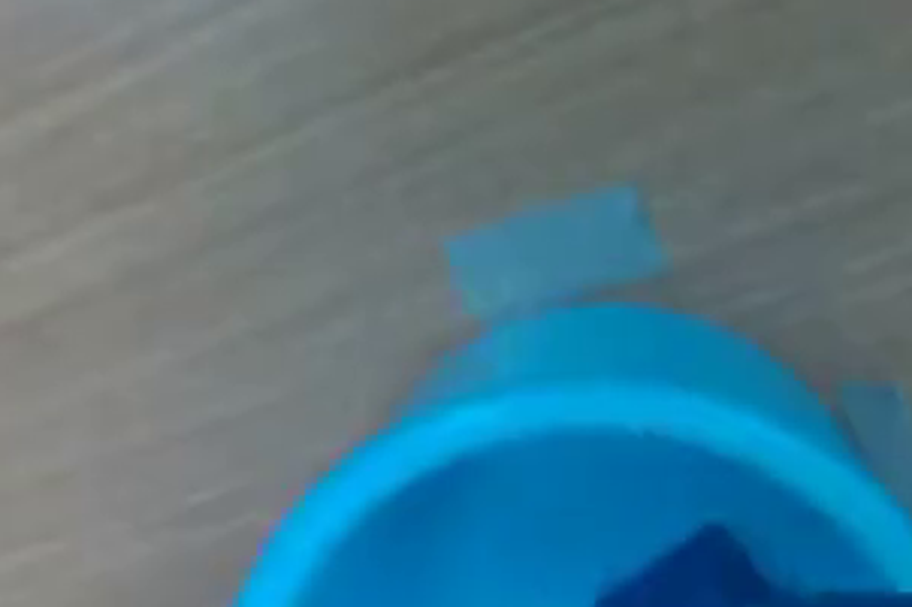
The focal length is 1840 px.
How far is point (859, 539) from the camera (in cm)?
22.8
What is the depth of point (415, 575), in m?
0.293
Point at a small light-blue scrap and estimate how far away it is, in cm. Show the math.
Pixel: (569, 249)
Edges: (453, 282), (650, 225)
Size in the image = √((650 − 453)² + (282 − 225)²) = 205 px
Physical size ≈ 3.3 cm
Distance from the camera = focal length × physical size / size in the image = 1840 × 3.3 / 205 = 29.6 cm
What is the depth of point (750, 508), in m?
0.292
